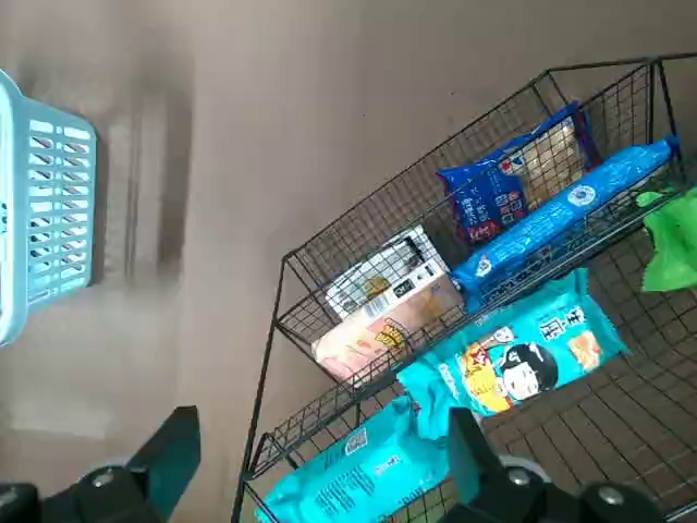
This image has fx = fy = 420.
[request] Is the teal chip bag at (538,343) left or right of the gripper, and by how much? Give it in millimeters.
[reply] right 109 mm
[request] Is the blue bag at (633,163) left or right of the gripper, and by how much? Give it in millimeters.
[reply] right 258 mm
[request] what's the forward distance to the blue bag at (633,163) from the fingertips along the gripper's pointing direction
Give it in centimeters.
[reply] around 23.0 cm
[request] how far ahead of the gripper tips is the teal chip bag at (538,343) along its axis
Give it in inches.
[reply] around 2.8 in
